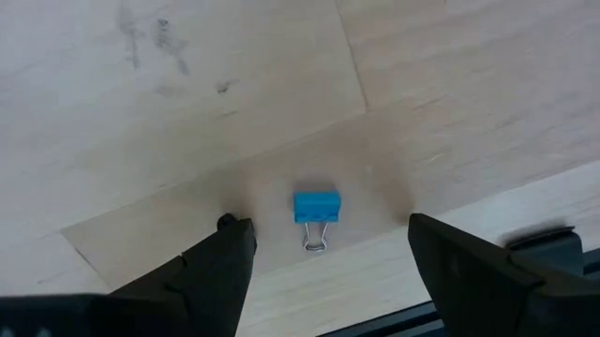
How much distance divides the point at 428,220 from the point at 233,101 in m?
0.07

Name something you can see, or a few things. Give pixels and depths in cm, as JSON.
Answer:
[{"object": "tiny blue clip", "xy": [317, 208], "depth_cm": 10.3}]

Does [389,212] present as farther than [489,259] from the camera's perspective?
Yes

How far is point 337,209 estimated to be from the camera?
0.10 m

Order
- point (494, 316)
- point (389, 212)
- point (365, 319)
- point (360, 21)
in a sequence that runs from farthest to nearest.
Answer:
1. point (365, 319)
2. point (389, 212)
3. point (360, 21)
4. point (494, 316)

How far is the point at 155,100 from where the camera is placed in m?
0.09

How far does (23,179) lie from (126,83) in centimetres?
5.0

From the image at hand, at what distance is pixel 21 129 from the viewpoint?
9.1cm

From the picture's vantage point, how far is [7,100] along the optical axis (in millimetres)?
87

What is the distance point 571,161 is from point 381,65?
0.283 feet

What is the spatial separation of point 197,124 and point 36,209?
6.5 cm

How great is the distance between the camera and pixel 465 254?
75 millimetres

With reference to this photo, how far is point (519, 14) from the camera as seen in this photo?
0.09m

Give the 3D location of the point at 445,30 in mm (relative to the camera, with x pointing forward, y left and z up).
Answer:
(89, -42, 42)

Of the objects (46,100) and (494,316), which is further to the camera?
(46,100)

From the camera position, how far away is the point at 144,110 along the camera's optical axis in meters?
0.09

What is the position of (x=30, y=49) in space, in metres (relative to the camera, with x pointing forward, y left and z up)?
(0.082, 0.074, 0.033)

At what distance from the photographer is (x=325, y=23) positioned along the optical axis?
0.09 meters
